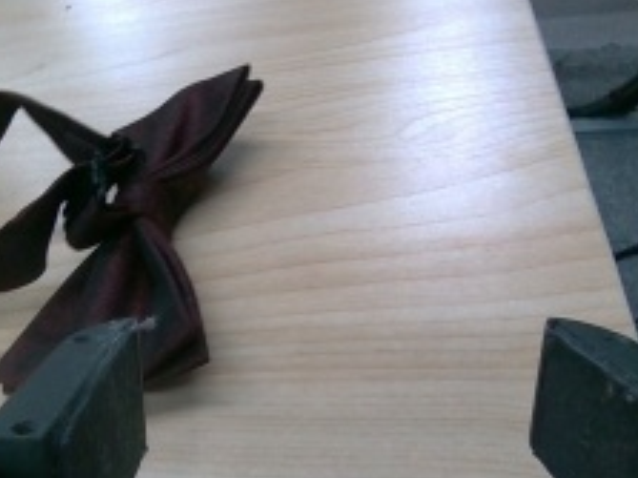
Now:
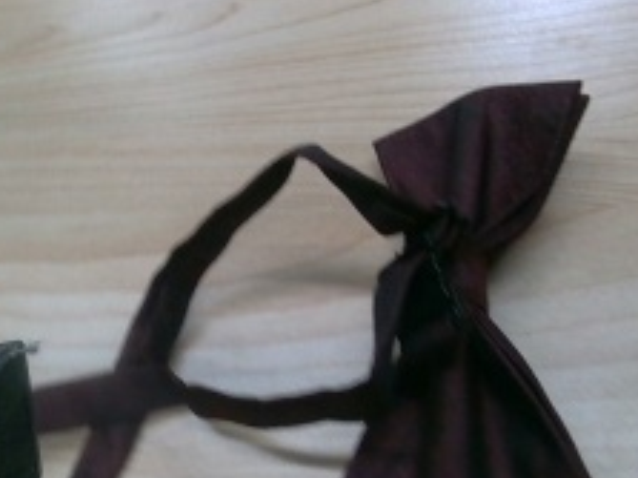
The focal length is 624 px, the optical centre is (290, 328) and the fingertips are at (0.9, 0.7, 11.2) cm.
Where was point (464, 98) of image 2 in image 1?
[176, 93]
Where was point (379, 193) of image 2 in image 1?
[68, 126]
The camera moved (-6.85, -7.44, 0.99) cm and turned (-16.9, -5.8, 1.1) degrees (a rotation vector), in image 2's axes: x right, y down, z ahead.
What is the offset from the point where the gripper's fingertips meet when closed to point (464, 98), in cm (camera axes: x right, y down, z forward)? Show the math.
Same point in image 1: (176, 93)
Lens distortion: small
Without the rotation = (176, 93) rotated by (16.9, 5.8, -1.1) degrees = (219, -143)
Disparity in x = 219 - 464 = -245 px
Pixels from centre = 219 - 290 = -71 px
Depth = (focal length × move right - pixels from centre × move ahead) / disparity = (624 × (-6.85) - (-71) × 0.99) / (-245) = (-4274.4 - (-70.29)) / (-245) = -4204.11 / (-245) = 17.2 cm
Right of the camera = (x - centre x) × depth / focal length = (464 - 290) × 17.2 / 624 = 4.8 cm
Down from the camera = (y - centre y) × depth / focal length = (98 - 328) × 17.2 / 624 = -6.3 cm
From the fingertips = (right, down, depth) - fingertips = (4.8, -6.3, 17.2) - (0.9, 0.7, 11.2) = (3.9, -7.0, 6.0) cm
Between the fingers? no
